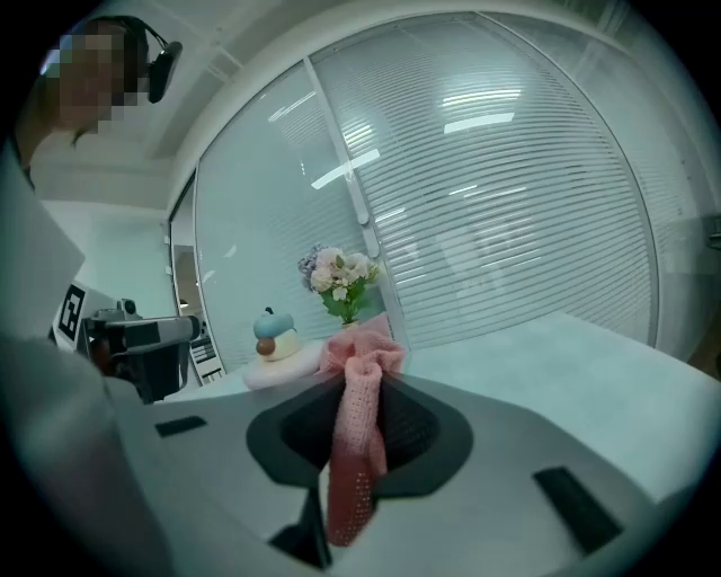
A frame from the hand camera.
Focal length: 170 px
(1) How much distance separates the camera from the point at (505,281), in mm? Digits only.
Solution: 357
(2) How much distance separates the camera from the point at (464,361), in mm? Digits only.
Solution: 301
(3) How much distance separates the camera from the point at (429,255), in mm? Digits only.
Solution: 420
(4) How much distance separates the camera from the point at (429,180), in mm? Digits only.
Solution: 398
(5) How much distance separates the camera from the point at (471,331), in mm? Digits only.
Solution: 393
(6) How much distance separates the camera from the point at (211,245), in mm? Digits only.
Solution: 771
